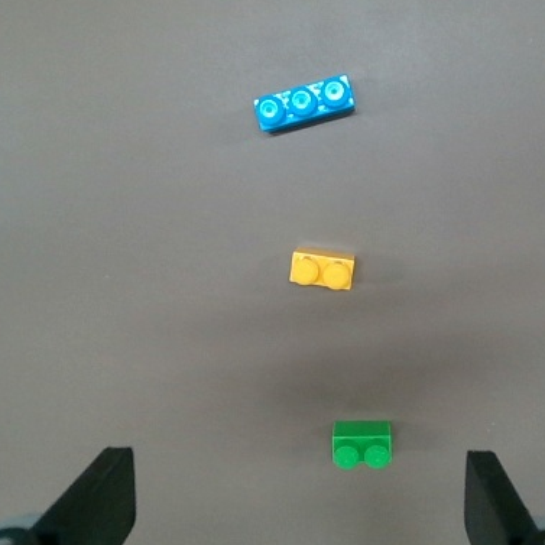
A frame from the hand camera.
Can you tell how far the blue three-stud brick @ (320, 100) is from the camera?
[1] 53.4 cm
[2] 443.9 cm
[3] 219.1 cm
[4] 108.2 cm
1
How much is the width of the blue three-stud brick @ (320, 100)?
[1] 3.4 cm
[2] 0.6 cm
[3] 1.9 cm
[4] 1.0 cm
1
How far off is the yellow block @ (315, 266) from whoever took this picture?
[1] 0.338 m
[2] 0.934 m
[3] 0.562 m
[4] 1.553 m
3
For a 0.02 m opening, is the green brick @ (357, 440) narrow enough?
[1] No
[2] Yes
1
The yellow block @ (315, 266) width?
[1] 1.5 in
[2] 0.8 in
1
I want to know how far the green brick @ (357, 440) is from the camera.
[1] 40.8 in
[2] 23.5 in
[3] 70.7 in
2
